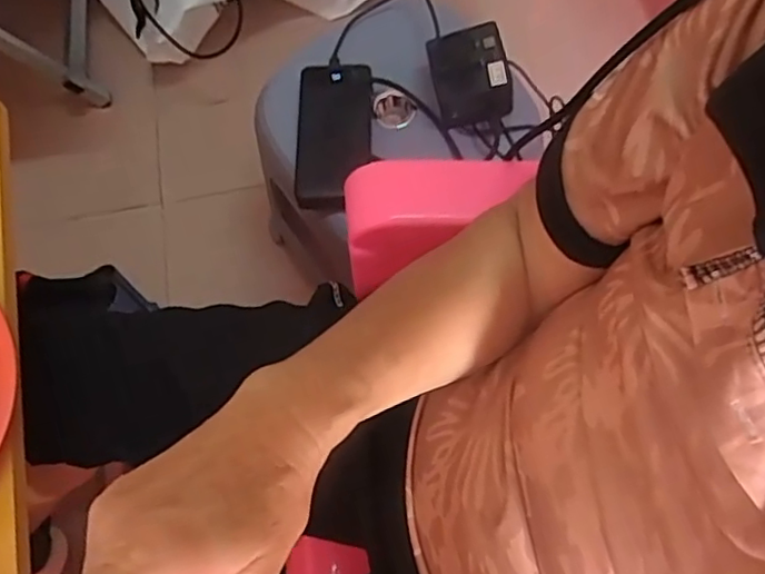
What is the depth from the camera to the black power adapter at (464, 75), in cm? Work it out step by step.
Opposite edges: (464, 28), (491, 124)
Actual size parallel to the image plane ≈ 10.1 cm
Apparent size = √((491 - 464)² + (124 - 28)²) = 100 px
Focal length ≈ 670 px
Depth = focal length × actual size / apparent size = 670 × 10.1 / 100 = 67.7 cm
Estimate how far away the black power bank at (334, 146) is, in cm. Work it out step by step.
Opposite edges: (337, 63), (331, 213)
Actual size parallel to the image plane ≈ 15.6 cm
Apparent size = √((337 - 331)² + (213 - 63)²) = 150 px
Depth = focal length × actual size / apparent size = 670 × 15.6 / 150 = 69.7 cm
